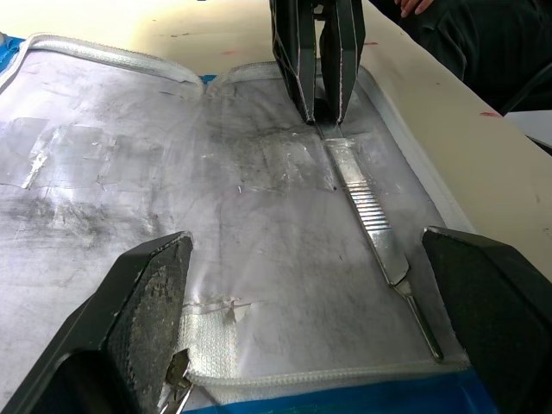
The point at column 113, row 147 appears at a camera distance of 4.9 inches.
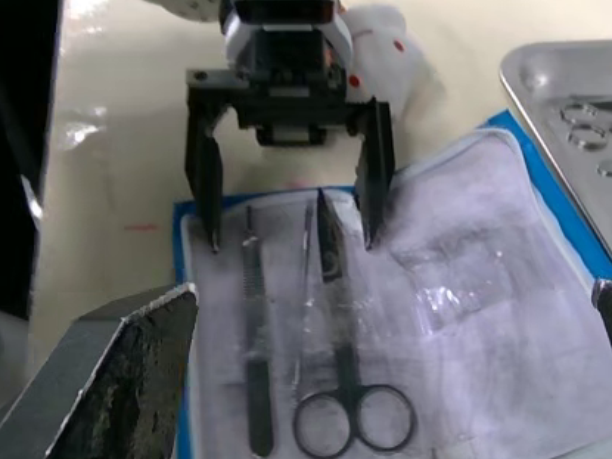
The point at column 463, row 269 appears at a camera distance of 9.8 inches.
